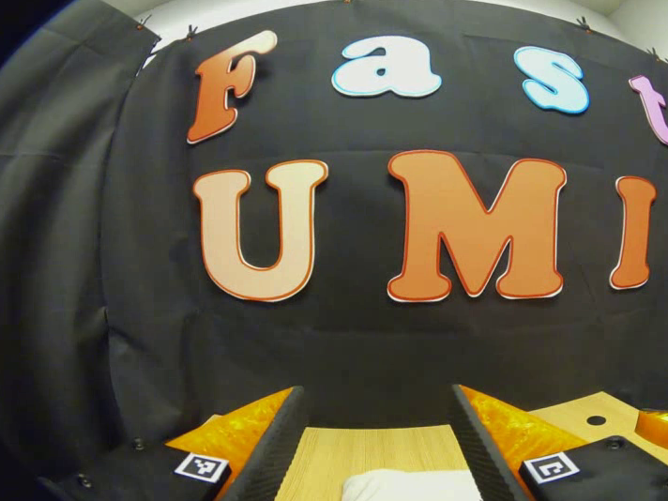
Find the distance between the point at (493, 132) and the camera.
0.499 meters
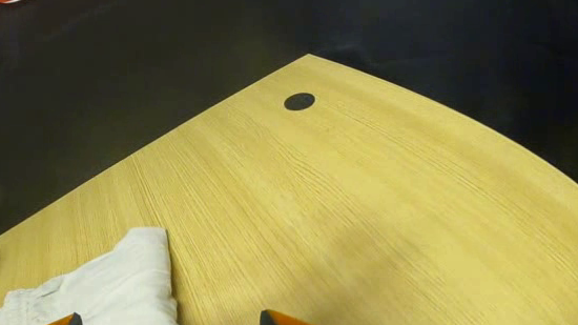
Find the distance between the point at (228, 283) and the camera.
0.335 meters
